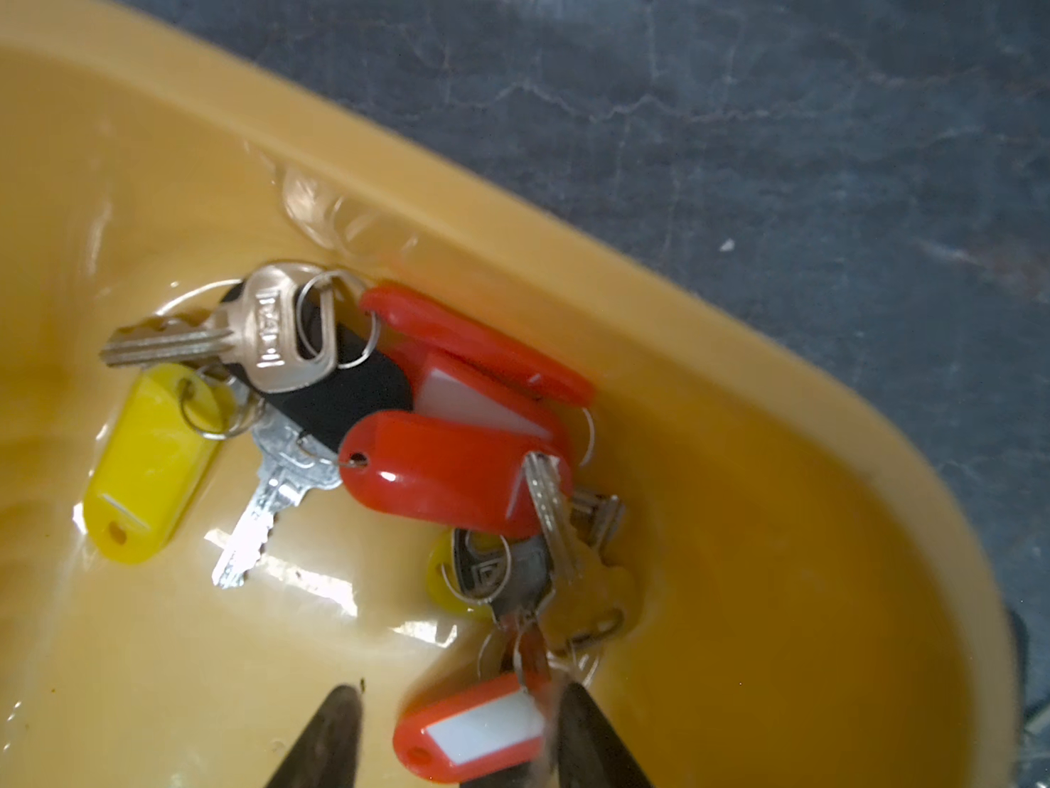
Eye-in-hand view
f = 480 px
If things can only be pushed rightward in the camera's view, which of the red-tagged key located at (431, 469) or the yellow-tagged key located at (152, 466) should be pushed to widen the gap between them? the red-tagged key
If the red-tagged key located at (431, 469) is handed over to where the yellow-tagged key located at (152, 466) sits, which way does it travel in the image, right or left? left
